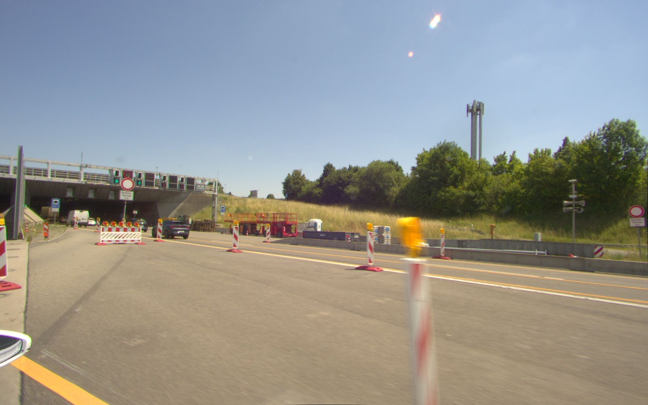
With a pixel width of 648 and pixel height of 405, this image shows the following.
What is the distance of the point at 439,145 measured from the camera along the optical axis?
169ft

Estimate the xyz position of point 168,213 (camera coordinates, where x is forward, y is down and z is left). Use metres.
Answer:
(74.52, 0.96, 35.05)

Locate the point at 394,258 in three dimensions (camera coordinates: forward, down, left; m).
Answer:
(17.31, 2.48, -3.65)

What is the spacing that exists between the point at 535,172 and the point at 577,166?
447 cm

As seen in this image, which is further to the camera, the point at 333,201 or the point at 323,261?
the point at 333,201

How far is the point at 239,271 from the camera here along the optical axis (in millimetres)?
10175

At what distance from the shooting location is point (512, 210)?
41501mm

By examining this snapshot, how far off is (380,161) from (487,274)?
55451 mm

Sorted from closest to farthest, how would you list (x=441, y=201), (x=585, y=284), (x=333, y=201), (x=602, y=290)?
(x=602, y=290)
(x=585, y=284)
(x=441, y=201)
(x=333, y=201)

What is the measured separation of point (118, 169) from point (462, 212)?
51.3 meters

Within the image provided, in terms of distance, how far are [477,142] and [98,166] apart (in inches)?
2639

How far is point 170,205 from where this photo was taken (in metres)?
75.3

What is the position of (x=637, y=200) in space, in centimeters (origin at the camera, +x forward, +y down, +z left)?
(3444, -81, -3253)

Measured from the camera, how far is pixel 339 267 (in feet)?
39.0

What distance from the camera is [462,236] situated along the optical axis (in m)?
32.3

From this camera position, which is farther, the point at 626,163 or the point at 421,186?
the point at 421,186

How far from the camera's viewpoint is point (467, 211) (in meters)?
45.8

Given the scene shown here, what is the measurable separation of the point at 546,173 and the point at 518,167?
5734 mm

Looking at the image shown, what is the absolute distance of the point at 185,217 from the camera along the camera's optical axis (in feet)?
199

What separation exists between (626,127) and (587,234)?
11.7 metres

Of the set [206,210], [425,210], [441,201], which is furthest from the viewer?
[206,210]

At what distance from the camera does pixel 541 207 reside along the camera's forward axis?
39399 millimetres

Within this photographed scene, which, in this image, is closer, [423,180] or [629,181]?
[629,181]
